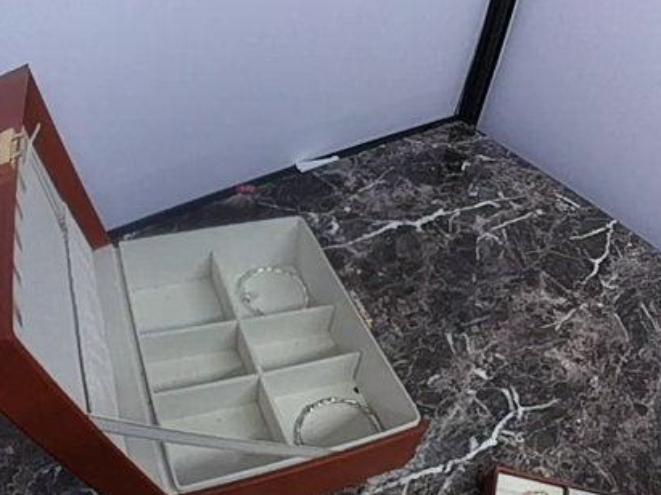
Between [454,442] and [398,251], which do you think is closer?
[454,442]

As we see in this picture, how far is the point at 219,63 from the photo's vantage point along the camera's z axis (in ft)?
1.740

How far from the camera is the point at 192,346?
424mm

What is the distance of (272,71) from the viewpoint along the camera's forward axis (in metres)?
0.586

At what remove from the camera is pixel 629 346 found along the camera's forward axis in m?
0.519

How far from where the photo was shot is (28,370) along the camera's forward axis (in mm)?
173

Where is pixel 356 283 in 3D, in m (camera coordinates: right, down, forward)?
(0.025, 0.035, 0.531)

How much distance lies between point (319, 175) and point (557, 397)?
0.374m

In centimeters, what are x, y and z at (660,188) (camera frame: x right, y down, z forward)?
(48.6, -8.6, 71.2)

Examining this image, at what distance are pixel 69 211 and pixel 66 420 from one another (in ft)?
0.750

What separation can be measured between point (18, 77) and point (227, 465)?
28.7 cm

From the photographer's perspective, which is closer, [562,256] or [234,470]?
[234,470]

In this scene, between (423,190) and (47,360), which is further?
(423,190)

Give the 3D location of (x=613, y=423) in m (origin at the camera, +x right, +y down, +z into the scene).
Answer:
(0.257, 0.160, 0.440)

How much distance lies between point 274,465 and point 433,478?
0.138 meters

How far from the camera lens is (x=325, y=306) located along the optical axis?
462mm

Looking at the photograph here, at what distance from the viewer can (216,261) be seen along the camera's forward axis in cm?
47.7

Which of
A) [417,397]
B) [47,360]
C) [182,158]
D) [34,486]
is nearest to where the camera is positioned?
[47,360]

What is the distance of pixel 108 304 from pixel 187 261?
0.339 feet

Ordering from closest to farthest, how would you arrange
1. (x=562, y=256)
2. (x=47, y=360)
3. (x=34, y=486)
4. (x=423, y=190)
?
(x=47, y=360), (x=34, y=486), (x=562, y=256), (x=423, y=190)

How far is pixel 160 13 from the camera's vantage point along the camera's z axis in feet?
1.478

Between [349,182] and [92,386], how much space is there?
440 mm

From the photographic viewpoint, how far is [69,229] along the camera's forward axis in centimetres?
36.7
